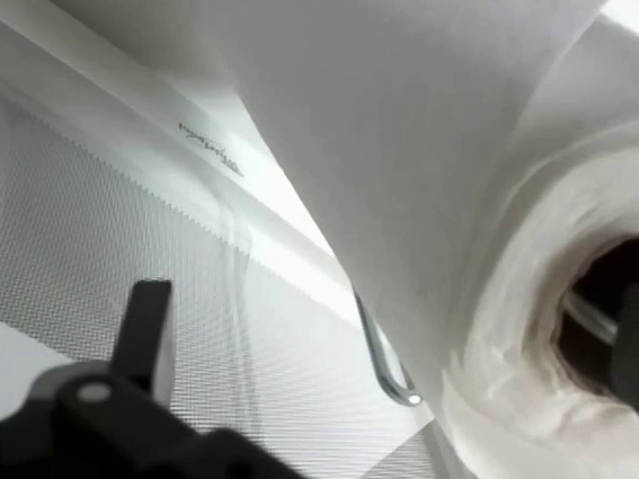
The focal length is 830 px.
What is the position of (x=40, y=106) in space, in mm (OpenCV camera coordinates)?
(-122, -58, 351)

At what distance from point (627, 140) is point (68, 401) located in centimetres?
11.1

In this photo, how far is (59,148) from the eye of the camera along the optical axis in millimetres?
349

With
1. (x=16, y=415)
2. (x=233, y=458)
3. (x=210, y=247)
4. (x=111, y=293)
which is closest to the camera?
(x=233, y=458)

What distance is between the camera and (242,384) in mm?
318

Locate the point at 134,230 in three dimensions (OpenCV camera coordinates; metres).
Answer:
(-0.079, -0.004, 0.347)

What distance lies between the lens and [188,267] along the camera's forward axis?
35.8 centimetres

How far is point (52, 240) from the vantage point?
29.4 cm

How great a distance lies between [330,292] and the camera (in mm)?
443

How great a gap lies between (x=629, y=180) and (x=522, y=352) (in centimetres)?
4.2

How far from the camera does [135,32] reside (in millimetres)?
423

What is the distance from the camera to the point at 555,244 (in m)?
0.17

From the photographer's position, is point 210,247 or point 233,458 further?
point 210,247

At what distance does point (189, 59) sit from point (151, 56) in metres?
0.02

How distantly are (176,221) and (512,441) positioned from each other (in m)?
0.23

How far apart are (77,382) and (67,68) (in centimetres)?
26.7

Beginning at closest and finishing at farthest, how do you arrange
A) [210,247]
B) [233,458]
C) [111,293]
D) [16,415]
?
[233,458], [16,415], [111,293], [210,247]

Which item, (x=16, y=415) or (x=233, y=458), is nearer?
(x=233, y=458)

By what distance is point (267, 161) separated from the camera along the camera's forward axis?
442 millimetres

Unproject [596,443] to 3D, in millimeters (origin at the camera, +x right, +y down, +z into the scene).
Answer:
(60, 45, 190)

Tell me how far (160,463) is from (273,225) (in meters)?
0.34

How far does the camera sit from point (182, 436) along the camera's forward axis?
0.10 m

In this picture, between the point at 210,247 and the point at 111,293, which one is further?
the point at 210,247
